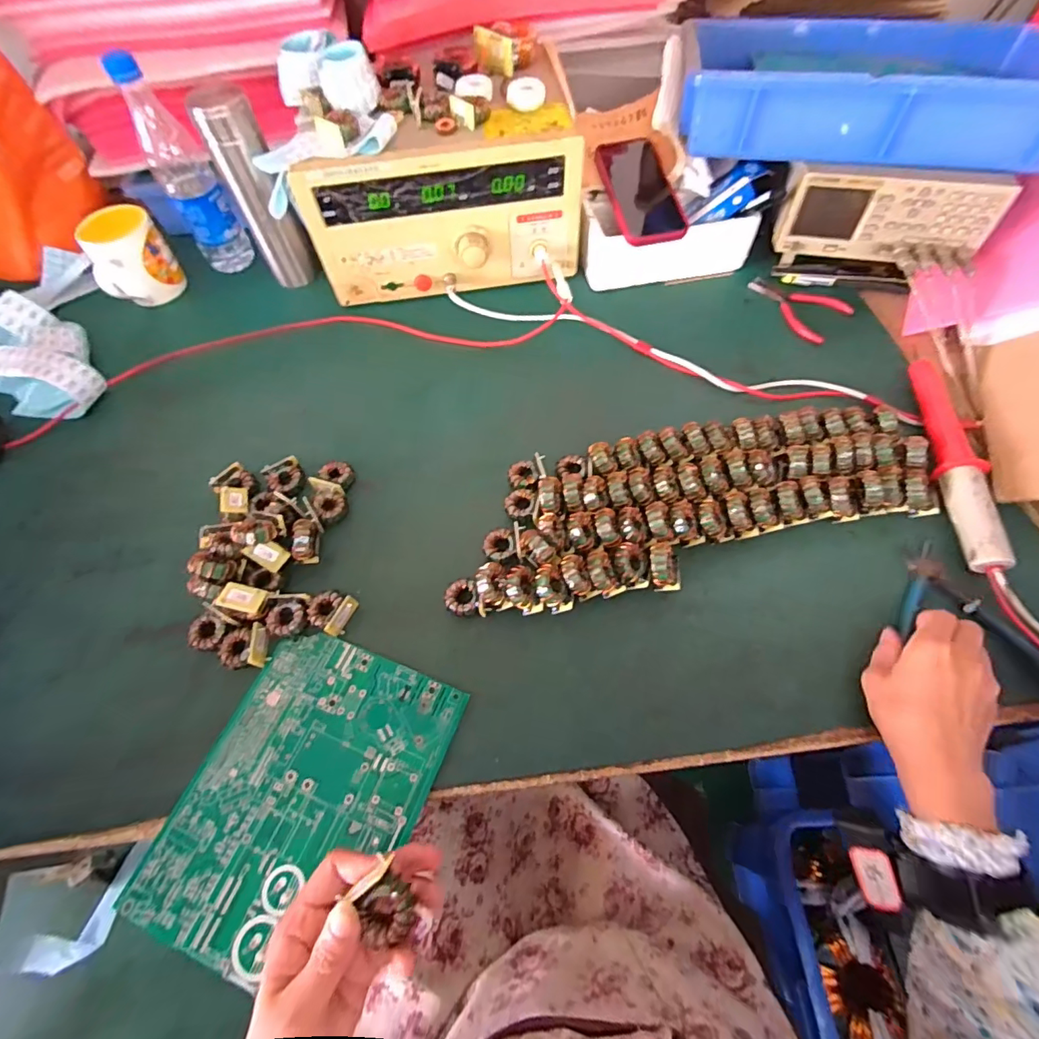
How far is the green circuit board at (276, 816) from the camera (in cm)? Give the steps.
Opposite edges: (393, 660), (201, 964)
Physical size across the line of sight ≈ 28.1 cm
Size in the image = √((393 - 201)² + (964 - 660)²) = 360 px
Focal length ≈ 490 px
Distance = focal length × physical size / size in the image = 490 × 28.1 / 360 = 38.2 cm
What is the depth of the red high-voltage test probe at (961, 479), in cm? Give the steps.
Opposite edges: (923, 359), (985, 572)
Physical size across the line of sight ≈ 22.1 cm
Size in the image = √((985 - 923)² + (572 - 359)²) = 222 px
Distance = focal length × physical size / size in the image = 490 × 22.1 / 222 = 48.8 cm
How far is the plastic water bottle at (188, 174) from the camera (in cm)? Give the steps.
Opposite edges: (109, 51), (241, 272)
Physical size across the line of sight ≈ 32.6 cm
Size in the image = √((241 - 109)² + (272 - 51)²) = 257 px
Distance = focal length × physical size / size in the image = 490 × 32.6 / 257 = 62.2 cm
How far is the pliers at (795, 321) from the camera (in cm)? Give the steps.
Opposite edges: (747, 286), (854, 314)
Physical size across the line of sight ≈ 14.0 cm
Size in the image = √((854 - 747)² + (314 - 286)²) = 111 px
Distance = focal length × physical size / size in the image = 490 × 14.0 / 111 = 61.8 cm
